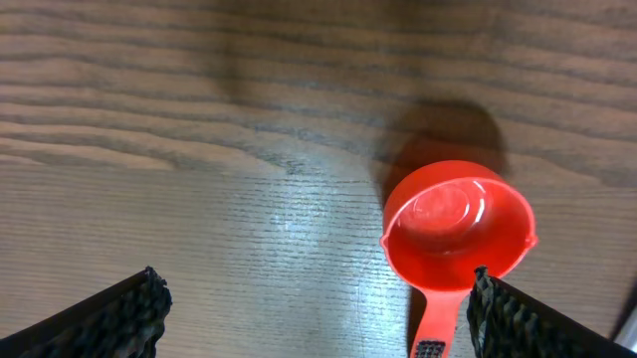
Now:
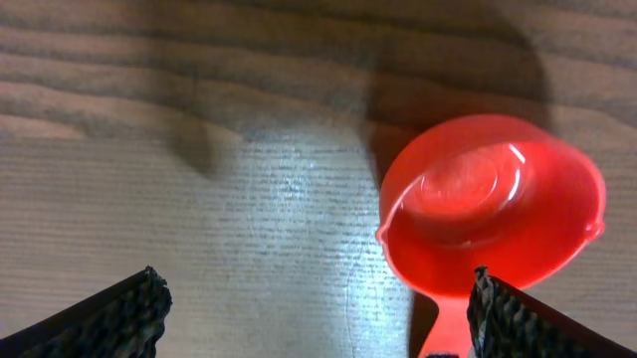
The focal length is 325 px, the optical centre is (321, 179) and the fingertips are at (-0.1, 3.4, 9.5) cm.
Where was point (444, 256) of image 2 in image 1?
[431, 262]
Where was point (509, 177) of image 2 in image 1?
[476, 204]
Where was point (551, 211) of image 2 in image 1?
[505, 229]
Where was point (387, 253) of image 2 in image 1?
[388, 257]
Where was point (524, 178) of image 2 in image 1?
[486, 205]
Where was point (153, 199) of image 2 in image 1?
[217, 214]
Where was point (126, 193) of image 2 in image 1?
[198, 209]
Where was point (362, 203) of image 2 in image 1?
[371, 220]
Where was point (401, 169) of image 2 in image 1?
[397, 196]
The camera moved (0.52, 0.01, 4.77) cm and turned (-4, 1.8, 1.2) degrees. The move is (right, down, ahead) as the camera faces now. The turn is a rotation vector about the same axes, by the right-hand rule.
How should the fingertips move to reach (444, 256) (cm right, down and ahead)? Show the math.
Match in image 1: (431, 262)
Lens distortion: small
Without the rotation = (431, 262) rotated by (4, -1.8, -1.2) degrees = (420, 235)
Parallax in x = 420 - 444 = -24 px
Pixels from centre = 420 - 321 = 99 px
Depth = (focal length · move right - pixels from centre · move ahead) / parallax = (325 · 0.52 - 99 · 4.77) / (-24) = (169 - 472.23) / (-24) = -303.23 / (-24) = 12.6 cm
Right of the camera = (x - centre x) · depth / focal length = (444 - 321) · 12.6 / 325 = 4.8 cm
Down from the camera = (y - centre y) · depth / focal length = (256 - 179) · 12.6 / 325 = 3.0 cm
From the fingertips = (right, down, depth) - fingertips = (4.8, 3.0, 12.6) - (-0.1, 3.4, 9.5) = (4.9, -0.4, 3.1) cm
Is that point where the fingertips would close? no
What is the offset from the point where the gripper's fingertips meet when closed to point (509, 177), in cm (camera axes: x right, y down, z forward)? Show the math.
Match in image 1: (476, 204)
Lens distortion: small
Without the rotation = (476, 204) rotated by (4, -1.8, -1.2) degrees = (464, 178)
Parallax in x = 464 - 509 = -45 px
Pixels from centre = 464 - 321 = 143 px
Depth = (focal length · move right - pixels from centre · move ahead) / parallax = (325 · 0.52 - 143 · 4.77) / (-45) = (169 - 682.11) / (-45) = -513.11 / (-45) = 11.4 cm
Right of the camera = (x - centre x) · depth / focal length = (509 - 321) · 11.4 / 325 = 6.6 cm
Down from the camera = (y - centre y) · depth / focal length = (177 - 179) · 11.4 / 325 = -0.1 cm
From the fingertips = (right, down, depth) - fingertips = (6.6, -0.1, 11.4) - (-0.1, 3.4, 9.5) = (6.7, -3.5, 1.9) cm
Is that point where the fingertips would close? no
